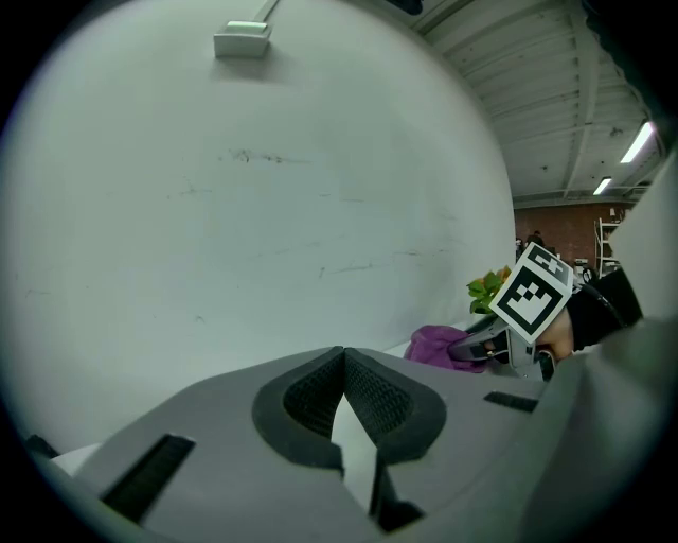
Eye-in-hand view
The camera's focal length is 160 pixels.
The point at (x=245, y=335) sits 17.1 cm from the camera.
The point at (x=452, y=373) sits 6.1 cm from the camera.
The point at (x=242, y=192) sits 16.0 cm from the camera.
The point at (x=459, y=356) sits 18.8 cm from the camera.
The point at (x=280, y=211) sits 18.3 cm from the camera.
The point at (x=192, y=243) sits 14.0 cm from the camera.
